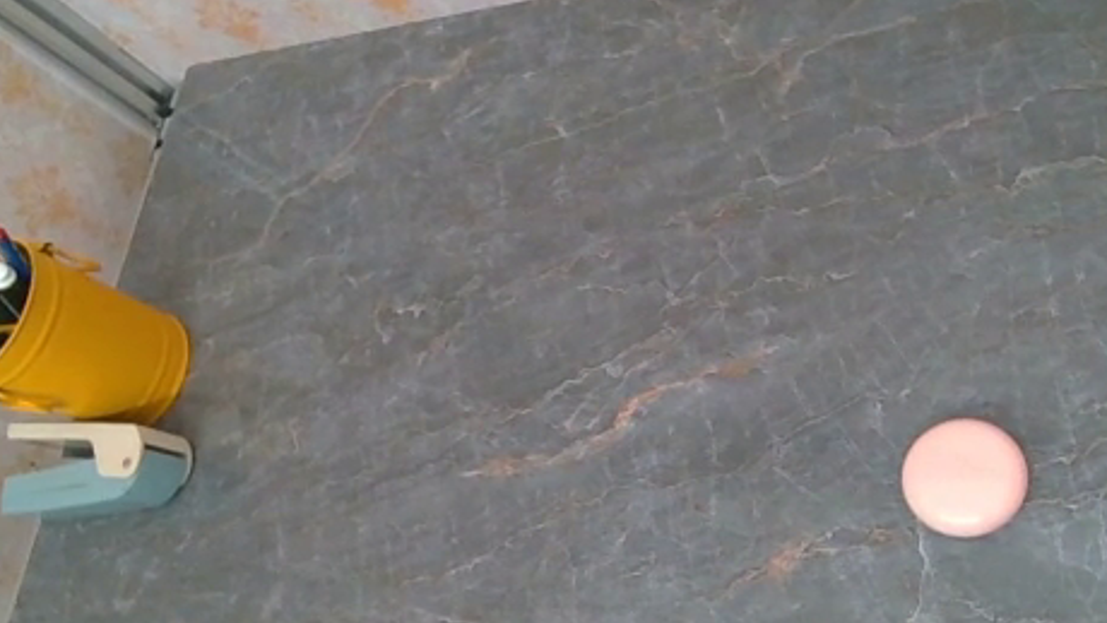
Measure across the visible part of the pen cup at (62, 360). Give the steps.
Real size ≈ 9.3 cm
Opposite edges: (28, 410), (112, 287)
Size in the image = sqrt((112 - 28)^2 + (410 - 287)^2) = 149 px
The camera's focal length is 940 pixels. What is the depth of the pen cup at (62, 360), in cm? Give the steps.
Depth = focal length * real size / size in the image = 940 * 9.3 / 149 = 58.7 cm
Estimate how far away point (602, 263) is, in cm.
51.8
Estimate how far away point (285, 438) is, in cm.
58.5
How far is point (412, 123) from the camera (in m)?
0.618
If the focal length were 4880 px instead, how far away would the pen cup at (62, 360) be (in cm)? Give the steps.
Depth = focal length * real size / size in the image = 4880 * 9.3 / 149 = 304.6 cm
